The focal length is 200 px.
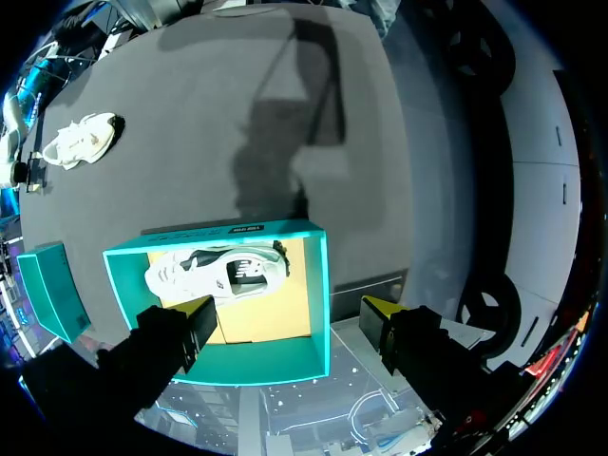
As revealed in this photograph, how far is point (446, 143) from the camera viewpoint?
1086mm

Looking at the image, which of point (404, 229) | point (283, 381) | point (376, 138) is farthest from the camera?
point (404, 229)

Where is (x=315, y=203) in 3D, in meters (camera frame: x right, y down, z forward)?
(0.036, -0.047, 0.400)

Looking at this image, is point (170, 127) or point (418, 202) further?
point (418, 202)

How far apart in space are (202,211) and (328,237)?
0.261 meters

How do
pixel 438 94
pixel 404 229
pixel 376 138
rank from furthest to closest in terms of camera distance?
pixel 438 94 → pixel 404 229 → pixel 376 138

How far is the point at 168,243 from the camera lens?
0.246m

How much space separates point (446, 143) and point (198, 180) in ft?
5.188

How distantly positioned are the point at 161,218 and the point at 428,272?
153.9 centimetres

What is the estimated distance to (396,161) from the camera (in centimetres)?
41.3

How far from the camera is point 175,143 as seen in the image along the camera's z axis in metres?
0.334

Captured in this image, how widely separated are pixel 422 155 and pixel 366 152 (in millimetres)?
988

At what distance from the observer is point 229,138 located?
35.2cm

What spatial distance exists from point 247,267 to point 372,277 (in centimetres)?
29.6

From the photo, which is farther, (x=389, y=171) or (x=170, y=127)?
(x=389, y=171)

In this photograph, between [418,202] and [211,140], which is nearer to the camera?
[211,140]

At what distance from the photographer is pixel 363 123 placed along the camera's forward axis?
1.267 ft

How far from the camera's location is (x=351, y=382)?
507mm

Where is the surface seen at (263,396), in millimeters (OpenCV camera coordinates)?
(-103, 512, 442)

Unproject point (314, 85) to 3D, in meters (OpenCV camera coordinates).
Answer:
(0.037, -0.305, 0.356)

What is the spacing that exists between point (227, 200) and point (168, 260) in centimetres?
16.3

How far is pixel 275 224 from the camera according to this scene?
1.127ft

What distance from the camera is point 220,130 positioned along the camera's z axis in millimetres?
346
